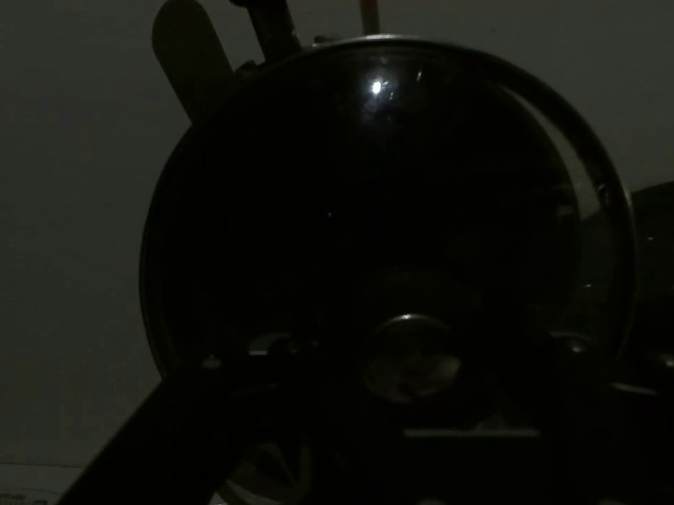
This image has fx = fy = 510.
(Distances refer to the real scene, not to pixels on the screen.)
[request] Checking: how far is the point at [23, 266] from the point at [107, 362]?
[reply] 8.7 centimetres
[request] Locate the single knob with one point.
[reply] [412, 371]
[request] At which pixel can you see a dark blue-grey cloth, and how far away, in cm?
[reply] This photo doesn't show any dark blue-grey cloth.
